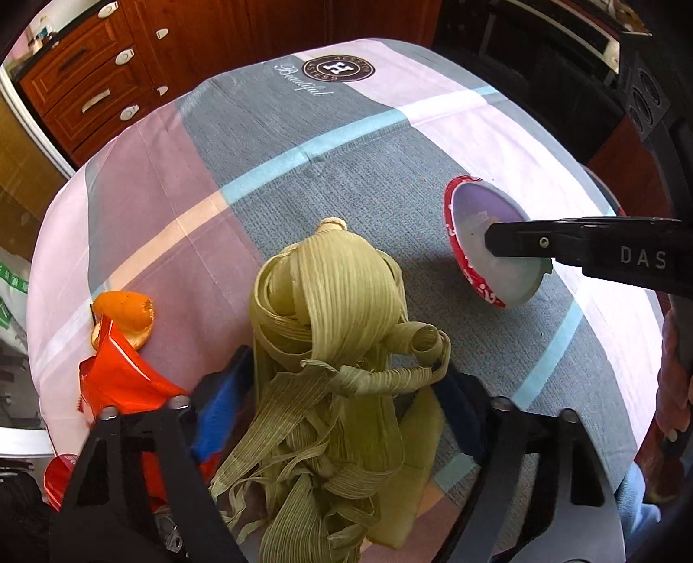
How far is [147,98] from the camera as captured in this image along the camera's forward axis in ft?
1.995

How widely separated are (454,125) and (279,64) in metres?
0.214

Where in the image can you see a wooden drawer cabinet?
(84, 71)

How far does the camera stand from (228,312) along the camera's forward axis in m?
0.133

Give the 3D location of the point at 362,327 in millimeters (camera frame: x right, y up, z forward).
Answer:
(8, -15, 86)

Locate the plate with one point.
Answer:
(485,243)

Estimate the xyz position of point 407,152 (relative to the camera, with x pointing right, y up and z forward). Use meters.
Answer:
(0.051, 0.095, 0.176)

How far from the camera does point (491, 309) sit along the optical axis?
0.135m

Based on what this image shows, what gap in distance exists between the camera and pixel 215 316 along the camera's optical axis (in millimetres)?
132

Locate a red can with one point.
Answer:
[59,477]

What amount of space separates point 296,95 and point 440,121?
13.4 cm

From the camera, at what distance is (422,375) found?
8.8 centimetres

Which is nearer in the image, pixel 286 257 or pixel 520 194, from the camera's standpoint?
pixel 286 257

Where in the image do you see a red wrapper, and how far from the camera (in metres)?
(121, 381), 0.088 metres

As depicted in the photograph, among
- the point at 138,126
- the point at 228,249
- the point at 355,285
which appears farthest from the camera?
the point at 138,126

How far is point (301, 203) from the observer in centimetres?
15.7

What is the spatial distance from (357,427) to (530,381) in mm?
108

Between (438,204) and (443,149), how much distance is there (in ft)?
0.199

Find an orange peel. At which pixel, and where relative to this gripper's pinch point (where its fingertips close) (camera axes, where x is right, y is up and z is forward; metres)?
(126, 316), offset (-0.118, 0.015, -0.018)

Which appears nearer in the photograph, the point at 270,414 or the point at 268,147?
the point at 270,414

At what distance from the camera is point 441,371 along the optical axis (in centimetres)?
8.9

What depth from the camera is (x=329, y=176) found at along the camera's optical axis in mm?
165
